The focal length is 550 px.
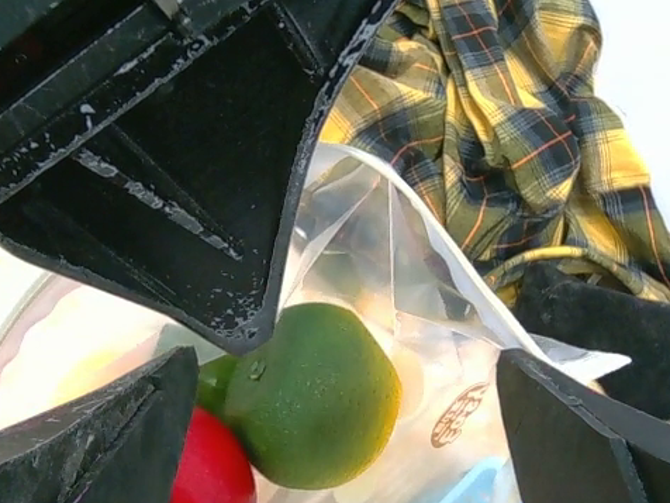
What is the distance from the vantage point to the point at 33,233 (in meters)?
0.101

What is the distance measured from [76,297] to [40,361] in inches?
1.77

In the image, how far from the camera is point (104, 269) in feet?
0.379

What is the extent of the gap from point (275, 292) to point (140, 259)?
3.2 cm

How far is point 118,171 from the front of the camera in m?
0.100

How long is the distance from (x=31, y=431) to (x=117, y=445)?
0.016 metres

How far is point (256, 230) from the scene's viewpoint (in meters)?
0.122

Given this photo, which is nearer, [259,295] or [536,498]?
[536,498]

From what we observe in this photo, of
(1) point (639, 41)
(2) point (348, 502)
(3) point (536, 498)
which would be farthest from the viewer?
(1) point (639, 41)

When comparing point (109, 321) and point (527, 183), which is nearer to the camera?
point (109, 321)

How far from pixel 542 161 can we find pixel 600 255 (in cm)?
9.5

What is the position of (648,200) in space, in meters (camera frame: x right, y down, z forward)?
(0.296, -0.048, 0.507)

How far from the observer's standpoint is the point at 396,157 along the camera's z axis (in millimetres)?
454

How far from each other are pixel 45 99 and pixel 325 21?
4.3cm

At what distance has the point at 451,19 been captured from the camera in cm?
50.0

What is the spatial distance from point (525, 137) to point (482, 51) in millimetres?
94

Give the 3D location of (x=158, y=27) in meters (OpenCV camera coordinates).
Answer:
(-0.024, -0.030, 0.076)

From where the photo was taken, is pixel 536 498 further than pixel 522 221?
No

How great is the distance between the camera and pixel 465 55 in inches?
18.87

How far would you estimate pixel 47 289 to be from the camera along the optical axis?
34.9cm

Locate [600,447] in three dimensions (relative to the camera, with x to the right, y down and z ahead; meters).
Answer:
(0.043, 0.032, 0.086)

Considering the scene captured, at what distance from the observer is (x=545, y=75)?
0.523 meters

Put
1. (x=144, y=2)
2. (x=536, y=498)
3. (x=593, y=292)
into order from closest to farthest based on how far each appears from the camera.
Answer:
(x=144, y=2) < (x=536, y=498) < (x=593, y=292)
